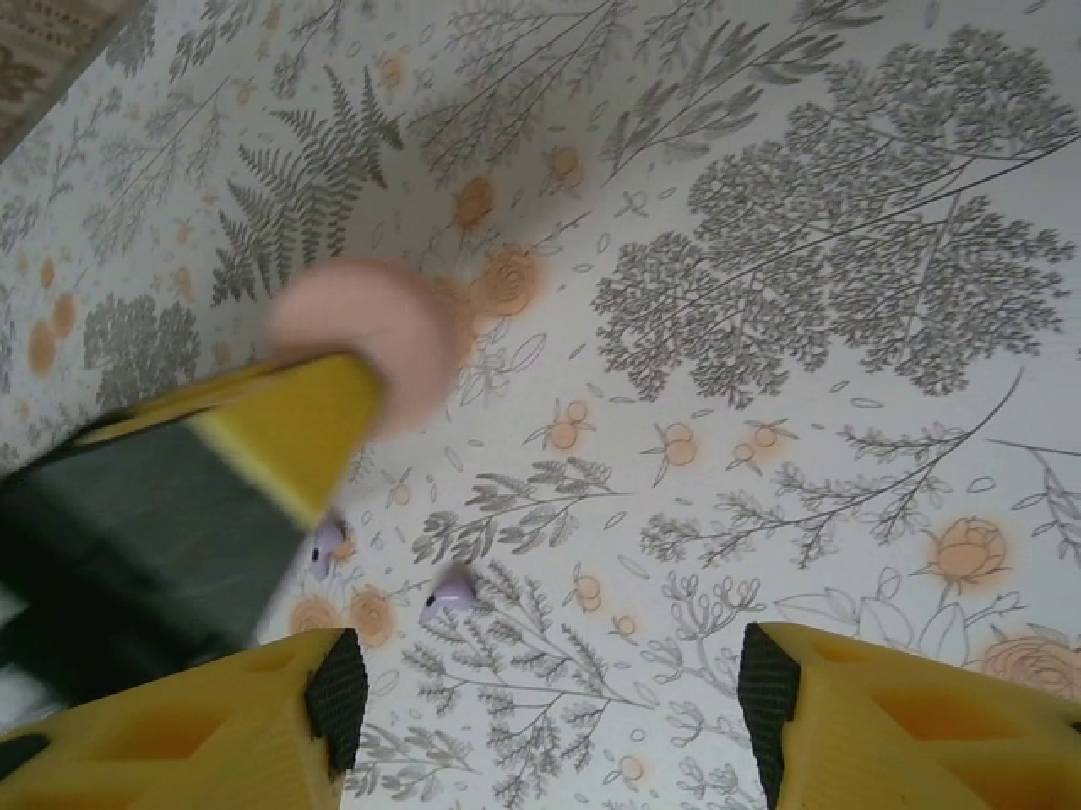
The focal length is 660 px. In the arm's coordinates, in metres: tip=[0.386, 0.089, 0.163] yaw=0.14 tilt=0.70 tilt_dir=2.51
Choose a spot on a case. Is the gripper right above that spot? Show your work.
Case: at (358, 338)
Spot straight below the gripper: (778, 515)
Gap right in the image ~ -0.077 m
Gap up in the image ~ 0.055 m
Image right, in the arm's axes = (cos(yaw), sin(yaw)) = (cos(0.14), sin(0.14)) = (0.990, 0.140)
Image up, in the arm's axes = (-sin(yaw), cos(yaw)) = (-0.140, 0.990)
Move = gap right * image right + gap up * image up = -0.077 * (0.990, 0.140) + 0.055 * (-0.140, 0.990) = (-0.084, 0.044) m
Goal = tip + move = (0.386, 0.089) + (-0.084, 0.044) = (0.302, 0.133) m
Distance to move = sqrt((-0.084)**2 + 0.044**2) = 0.095 m
Lined up (within 0.02 m)? 0.095 >= 0.02, so no
